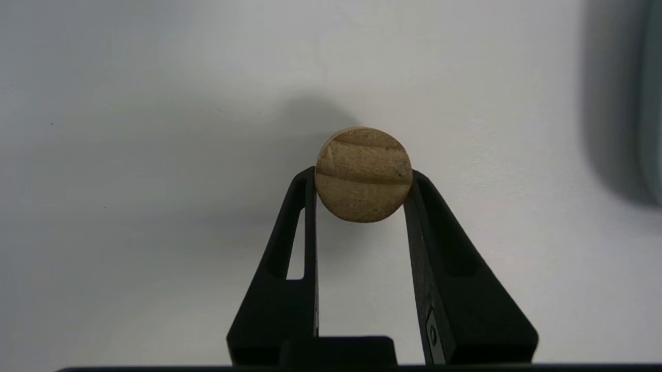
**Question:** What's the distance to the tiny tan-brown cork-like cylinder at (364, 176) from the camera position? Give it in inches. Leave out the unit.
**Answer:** 4.4

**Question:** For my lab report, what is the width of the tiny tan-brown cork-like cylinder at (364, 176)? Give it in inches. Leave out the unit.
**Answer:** 1.3

